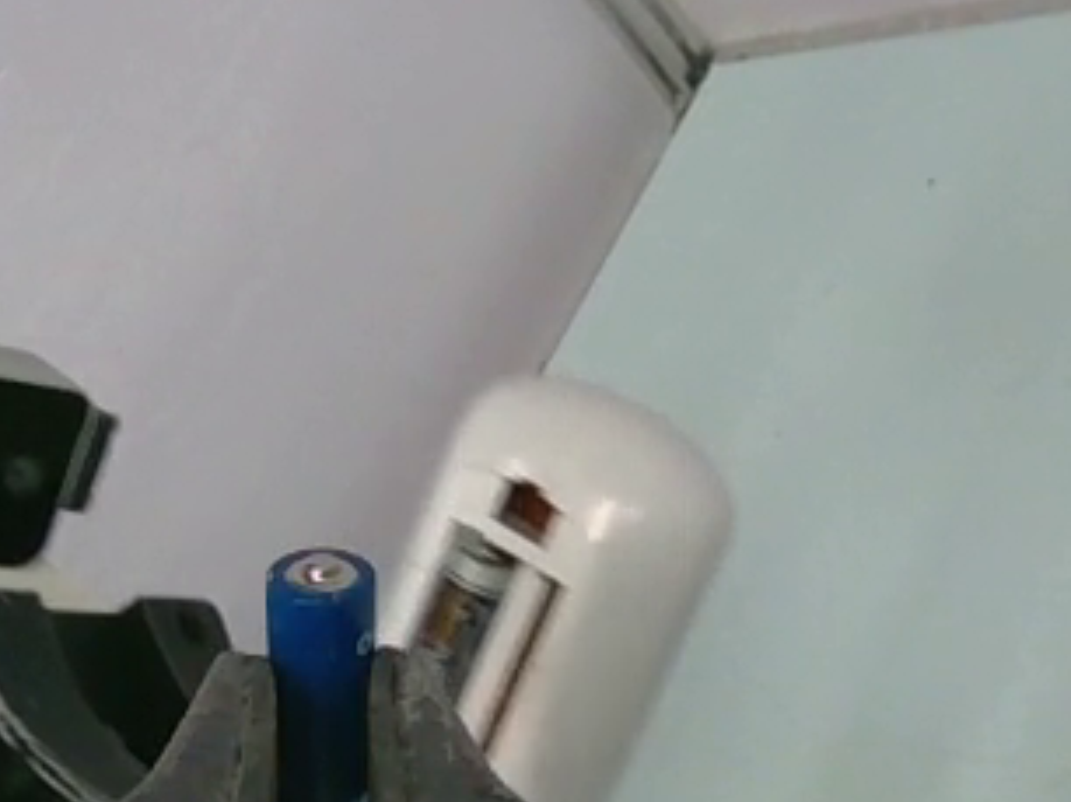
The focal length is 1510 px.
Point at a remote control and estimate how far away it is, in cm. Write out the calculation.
Position in the image: (572, 569)
Endpoints: (413, 530), (676, 652)
Size in the image = sqrt((676 - 413)^2 + (652 - 530)^2) = 290 px
Real size: about 4.3 cm
Depth = focal length * real size / size in the image = 1510 * 4.3 / 290 = 22.4 cm
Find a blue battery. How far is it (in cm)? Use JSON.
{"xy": [323, 674], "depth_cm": 13.8}
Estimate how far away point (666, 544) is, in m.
0.207
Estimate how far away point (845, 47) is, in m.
0.850
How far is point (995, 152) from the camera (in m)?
0.724
